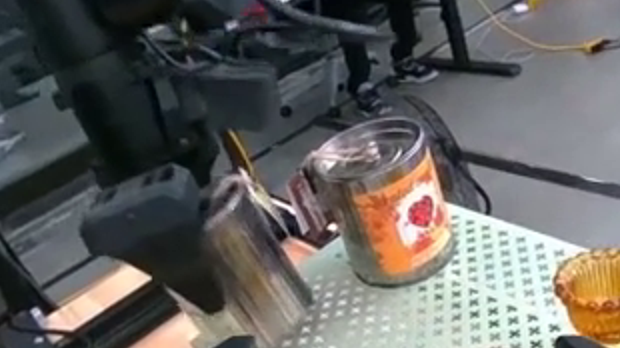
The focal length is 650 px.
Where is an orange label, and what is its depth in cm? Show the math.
Pixel: (405, 215)
Edges: (367, 232), (444, 203)
Apparent size = sqrt((444 - 367)**2 + (232 - 203)**2) = 82 px
Actual size ~ 5.5 cm
Distance from the camera = focal length * actual size / apparent size = 650 * 5.5 / 82 = 43.6 cm
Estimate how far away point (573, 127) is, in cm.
254.5
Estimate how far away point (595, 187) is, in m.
2.16
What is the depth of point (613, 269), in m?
0.26
